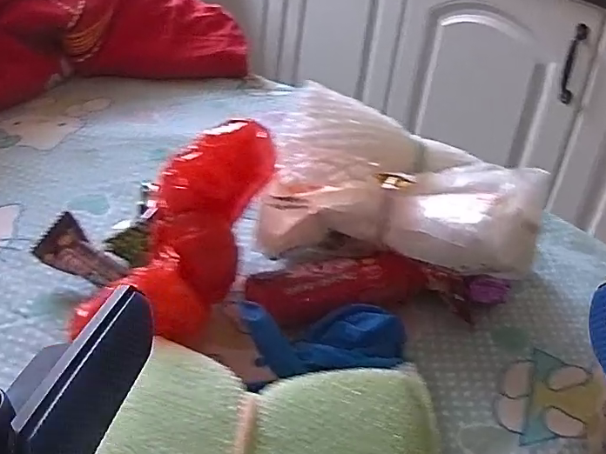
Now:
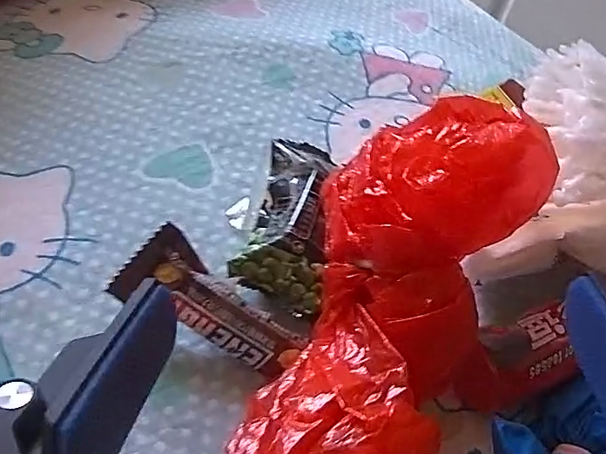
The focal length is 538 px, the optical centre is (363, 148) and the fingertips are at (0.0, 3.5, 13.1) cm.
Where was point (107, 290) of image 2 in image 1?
[33, 259]
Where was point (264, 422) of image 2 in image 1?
[94, 302]
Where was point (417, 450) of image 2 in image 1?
[183, 313]
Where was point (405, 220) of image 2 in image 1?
[183, 186]
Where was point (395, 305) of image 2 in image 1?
[176, 233]
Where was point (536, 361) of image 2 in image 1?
[291, 285]
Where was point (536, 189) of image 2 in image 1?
[269, 163]
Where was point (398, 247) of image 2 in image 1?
[180, 202]
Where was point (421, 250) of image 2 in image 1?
[192, 202]
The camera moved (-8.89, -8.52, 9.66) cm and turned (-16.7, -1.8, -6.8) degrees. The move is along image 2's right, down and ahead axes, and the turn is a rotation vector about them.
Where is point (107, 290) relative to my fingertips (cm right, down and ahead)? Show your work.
Same point in image 1: (33, 259)
Lens distortion: significant, but it mostly cancels in the depth
With the camera's turn undone = (33, 259) rotated by (16.7, 1.8, 6.8) degrees = (57, 62)
Disparity in y = 62 − 290 = -228 px
Pixels from centre = 62 − 148 = -86 px
Depth = (focal length × move down − pixels from centre × move ahead) ÷ disparity = (538 × (-8.52) − (-86) × 9.66) ÷ (-228) = (-4583.76 − (-830.76)) ÷ (-228) = -3753 ÷ (-228) = 16.5 cm
Right of the camera ≈ -8.8 cm
Down from the camera ≈ 4.8 cm
Offset = (right, down, depth) − fingertips = (-8.8, 4.8, 16.5) − (0.0, 3.5, 13.1) = (-8.8, 1.3, 3.4) cm
Would closing now pinch that exact spot? no
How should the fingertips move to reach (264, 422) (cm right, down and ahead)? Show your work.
Same point in image 1: (94, 302)
Lens distortion: significant, but it mostly cancels in the depth
With the camera's turn undone = (94, 302) rotated by (16.7, 1.8, 6.8) degrees = (116, 110)
Disparity in y = 110 − 422 = -312 px
Pixels from centre = 110 − 148 = -38 px
Depth = (focal length × move down − pixels from centre × move ahead) ÷ disparity = (538 × (-8.52) − (-38) × 9.66) ÷ (-312) = (-4583.76 − (-367.08)) ÷ (-312) = -4216.68 ÷ (-312) = 13.5 cm
Right of the camera ≈ -2.8 cm
Down from the camera ≈ 7.7 cm
Offset = (right, down, depth) − fingertips = (-2.8, 7.7, 13.5) − (0.0, 3.5, 13.1) = (-2.8, 4.2, 0.4) cm
Would closing now pinch that exact spot? no
